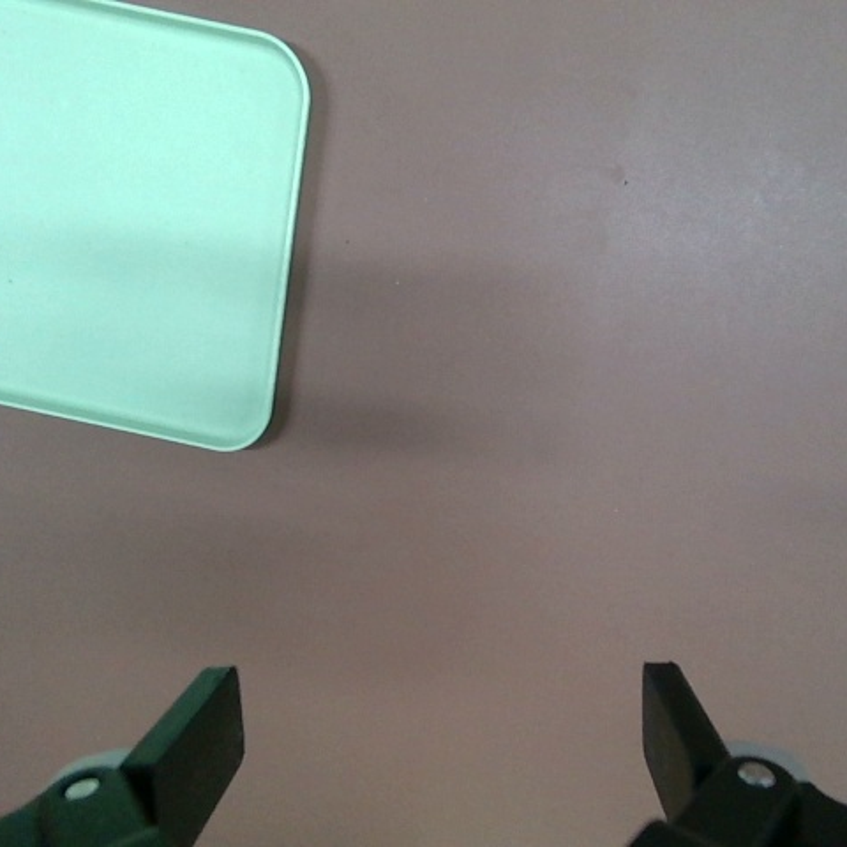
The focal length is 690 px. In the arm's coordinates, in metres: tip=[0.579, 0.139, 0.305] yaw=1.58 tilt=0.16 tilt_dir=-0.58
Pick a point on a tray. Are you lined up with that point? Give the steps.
Tray: pixel (113, 145)
Going straight down, the gripper lands at: (507, 402)
Error right in the image ≈ -0.249 m
Error up in the image ≈ 0.169 m
Image right, in the arm's axes = (cos(yaw), sin(yaw)) = (cos(1.58), sin(1.58)) = (-0.009, 1.000)
Image up, in the arm's axes = (-sin(yaw), cos(yaw)) = (-1.000, -0.009)
Move = error right * image right + error up * image up = -0.249 * (-0.009, 1.000) + 0.169 * (-1.000, -0.009) = (-0.167, -0.251) m
Goal = tip + move = (0.579, 0.139) + (-0.167, -0.251) = (0.412, -0.112) m
Distance to move = sqrt((-0.167)^2 + (-0.251)^2) = 0.301 m
Lined up (within 0.02 m)? 0.301 >= 0.02, so no
